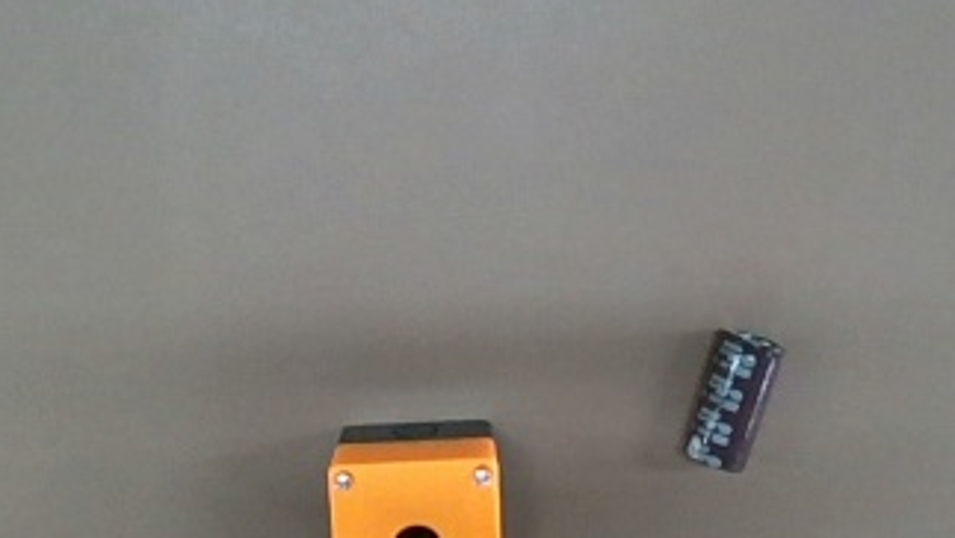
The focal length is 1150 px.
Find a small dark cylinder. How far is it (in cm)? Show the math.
Location: (734, 400)
Edge pixels: (708, 468), (752, 336)
Size in the image = √((752 − 708)² + (468 − 336)²) = 139 px
Actual size ≈ 6.4 cm
Distance = focal length × actual size ÷ size in the image = 1150 × 6.4 ÷ 139 = 52.9 cm
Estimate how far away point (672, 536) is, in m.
0.56
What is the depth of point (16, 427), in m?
0.54
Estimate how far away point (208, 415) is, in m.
0.54
